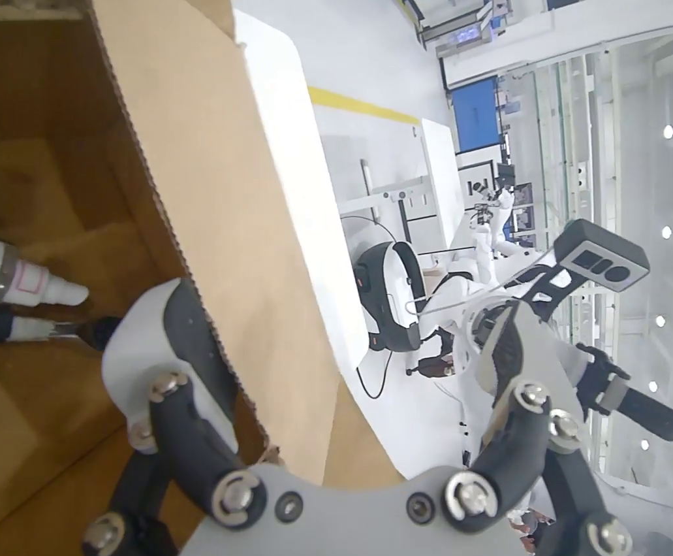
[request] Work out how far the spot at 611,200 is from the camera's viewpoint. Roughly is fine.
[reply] around 482 cm
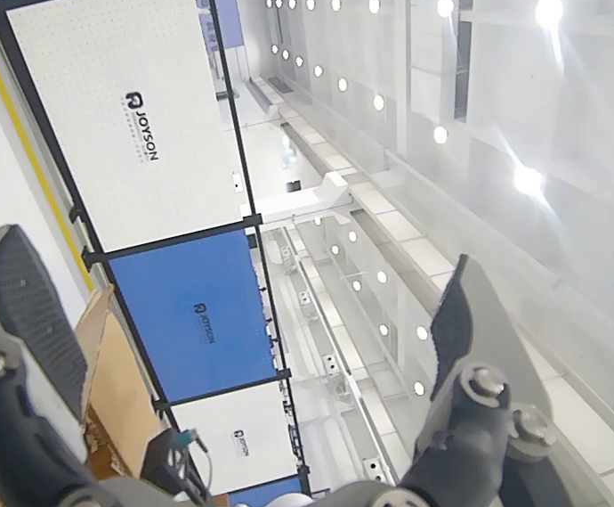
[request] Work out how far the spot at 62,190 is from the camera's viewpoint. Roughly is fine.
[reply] around 258 cm
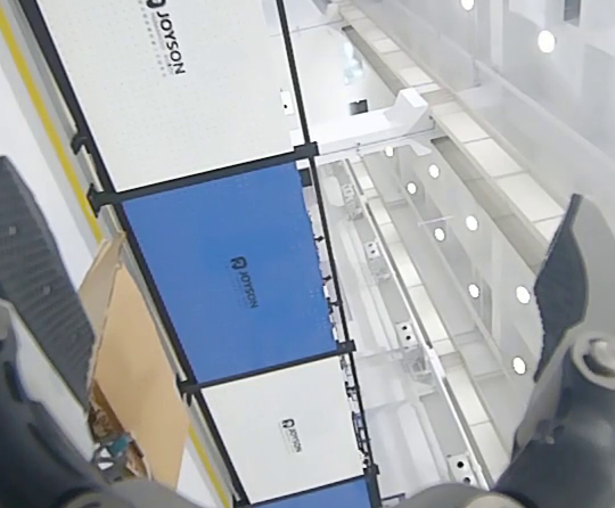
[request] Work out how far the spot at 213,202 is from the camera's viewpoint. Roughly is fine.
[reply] around 305 cm
